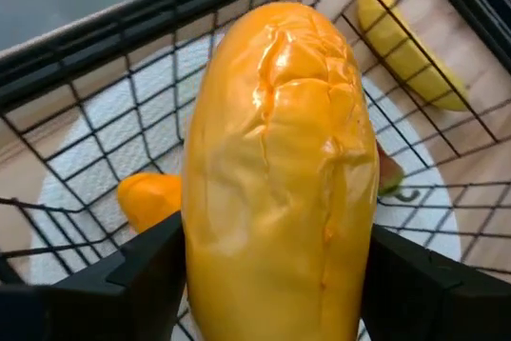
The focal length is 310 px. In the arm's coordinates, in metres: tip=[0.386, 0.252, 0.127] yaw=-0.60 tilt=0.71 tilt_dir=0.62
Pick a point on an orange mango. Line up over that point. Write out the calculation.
Orange mango: at (279, 170)
Spot straight below the gripper: (270, 226)
Error right in the picture ≈ -0.015 m (as if seen from straight overhead; perspective puts the point's pixel right of the landing spot)
Error up in the picture ≈ 0.006 m
Picture right, in the arm's axes = (cos(yaw), sin(yaw)) = (cos(-0.60), sin(-0.60)) = (0.825, -0.565)
Picture up, in the arm's axes = (-sin(yaw), cos(yaw)) = (0.565, 0.825)
Move = error right × picture right + error up × picture up = -0.015 × (0.825, -0.565) + 0.006 × (0.565, 0.825) = (-0.009, 0.013) m
New position = tip + move = (0.386, 0.252) + (-0.009, 0.013) = (0.377, 0.265) m
Length of the move = √((-0.009)² + 0.013²) = 0.016 m
Lined up to begin with (within 0.02 m)? 0.016 < 0.02, so yes
